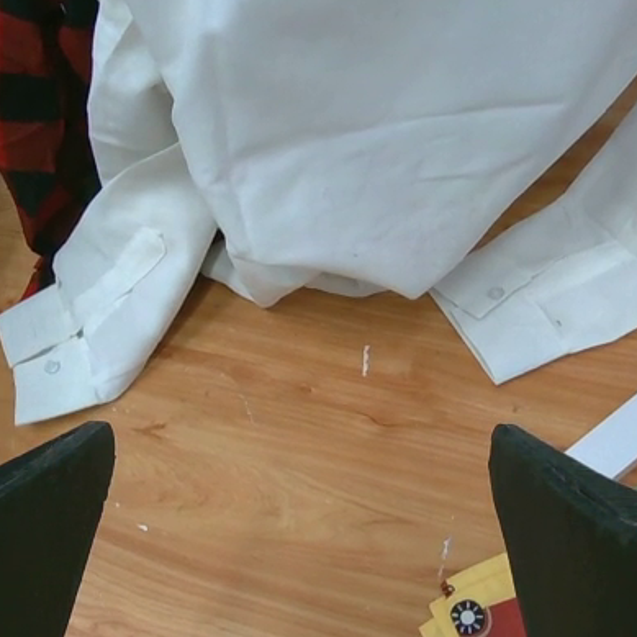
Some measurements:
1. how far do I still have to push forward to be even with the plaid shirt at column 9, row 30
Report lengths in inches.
11.8
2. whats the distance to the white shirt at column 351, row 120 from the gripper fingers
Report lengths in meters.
0.245
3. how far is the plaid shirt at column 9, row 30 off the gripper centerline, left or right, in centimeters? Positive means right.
-17.7
